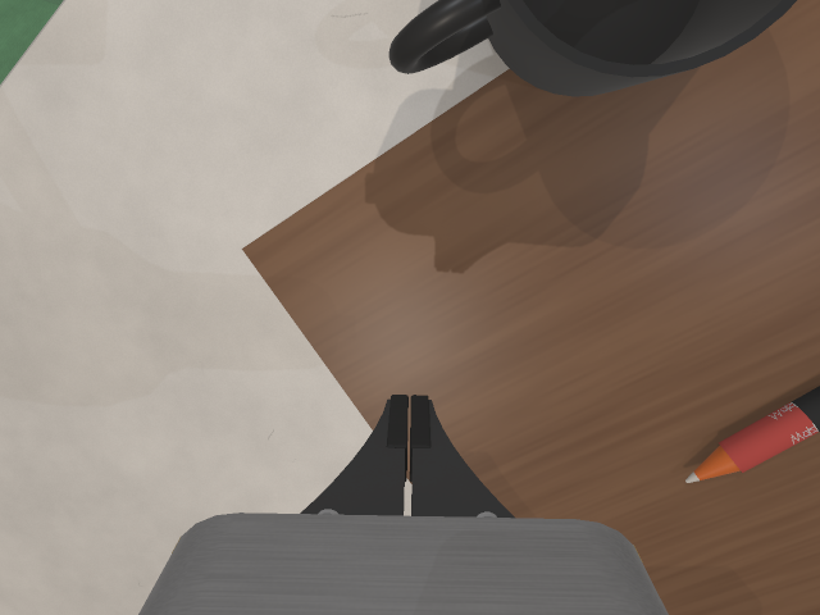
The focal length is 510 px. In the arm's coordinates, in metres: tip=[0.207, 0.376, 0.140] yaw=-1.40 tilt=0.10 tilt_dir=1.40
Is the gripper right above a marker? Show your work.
Marker: at (764, 438)
Going straight down, the gripper lands at: (426, 327)
Gap right in the picture ≈ 0.160 m
Gap up in the picture ≈ -0.041 m
Picture right, in the arm's axes = (cos(yaw), sin(yaw)) = (cos(-1.40), sin(-1.40)) = (0.170, -0.985)
Picture up, in the arm's axes = (-sin(yaw), cos(yaw)) = (0.985, 0.170)
Move = gap right * picture right + gap up * picture up = 0.160 * (0.170, -0.985) + (-0.041) * (0.985, 0.170) = (-0.013, -0.165) m
Goal = tip + move = (0.207, 0.376) + (-0.013, -0.165) = (0.194, 0.211) m
Length of the move = sqrt((-0.013)^2 + (-0.165)^2) = 0.166 m
Lined up (within 0.02 m)? 0.166 >= 0.02, so no
